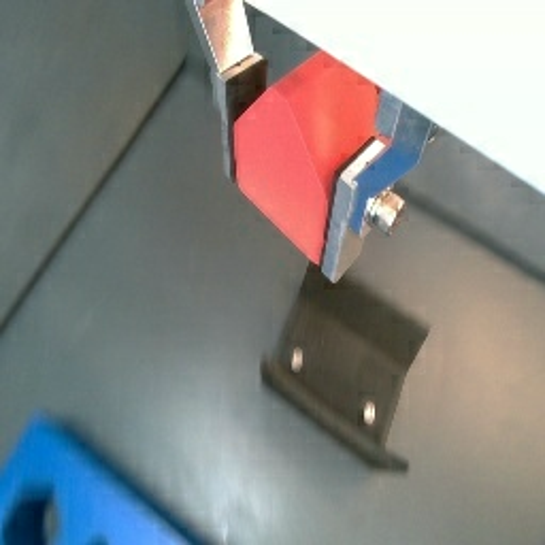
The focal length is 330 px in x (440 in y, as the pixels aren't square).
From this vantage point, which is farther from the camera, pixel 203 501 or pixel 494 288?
pixel 494 288

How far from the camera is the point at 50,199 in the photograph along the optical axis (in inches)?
13.87

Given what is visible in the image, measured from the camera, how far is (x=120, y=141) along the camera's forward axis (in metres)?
0.395

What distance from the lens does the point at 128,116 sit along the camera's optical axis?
1.308 ft

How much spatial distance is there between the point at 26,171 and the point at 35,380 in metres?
0.158

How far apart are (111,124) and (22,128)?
0.087 m

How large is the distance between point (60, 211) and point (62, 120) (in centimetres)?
7.3

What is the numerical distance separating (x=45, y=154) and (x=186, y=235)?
157mm

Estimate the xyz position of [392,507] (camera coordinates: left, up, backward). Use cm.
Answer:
(-11.2, -15.5, -29.3)

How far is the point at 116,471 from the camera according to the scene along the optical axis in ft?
0.916

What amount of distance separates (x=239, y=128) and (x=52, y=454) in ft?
0.812

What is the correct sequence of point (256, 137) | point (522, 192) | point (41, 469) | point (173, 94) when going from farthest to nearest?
point (173, 94) > point (522, 192) > point (41, 469) > point (256, 137)

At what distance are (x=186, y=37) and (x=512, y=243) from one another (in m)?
0.433

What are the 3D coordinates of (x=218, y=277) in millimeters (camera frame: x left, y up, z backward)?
(51, -3, -358)

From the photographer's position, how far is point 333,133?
4.91 inches

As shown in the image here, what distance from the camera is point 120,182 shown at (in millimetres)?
393

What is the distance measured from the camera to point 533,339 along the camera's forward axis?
1.109ft

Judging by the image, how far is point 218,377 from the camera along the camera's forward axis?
326mm

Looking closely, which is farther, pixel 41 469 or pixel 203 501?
pixel 203 501

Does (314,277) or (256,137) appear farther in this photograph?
(314,277)

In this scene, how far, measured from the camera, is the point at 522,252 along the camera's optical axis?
0.357 meters

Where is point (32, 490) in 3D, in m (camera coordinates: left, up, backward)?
(0.183, -0.127, -0.259)

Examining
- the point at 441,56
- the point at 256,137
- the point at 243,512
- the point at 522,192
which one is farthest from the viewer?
the point at 522,192
